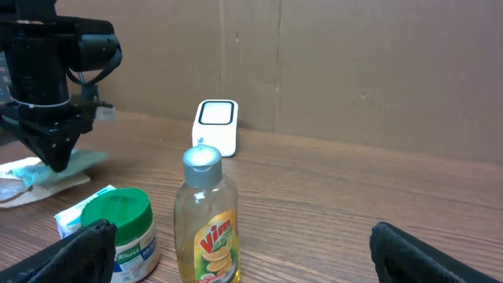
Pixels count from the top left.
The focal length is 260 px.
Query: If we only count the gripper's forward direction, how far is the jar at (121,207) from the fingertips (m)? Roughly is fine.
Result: about 0.14 m
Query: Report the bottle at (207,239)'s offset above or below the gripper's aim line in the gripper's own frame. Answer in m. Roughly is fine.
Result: down: 0.09 m
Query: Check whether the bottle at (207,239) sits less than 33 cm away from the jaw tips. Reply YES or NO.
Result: YES
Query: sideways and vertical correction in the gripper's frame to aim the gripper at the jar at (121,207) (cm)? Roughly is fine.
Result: left: 13 cm; down: 10 cm
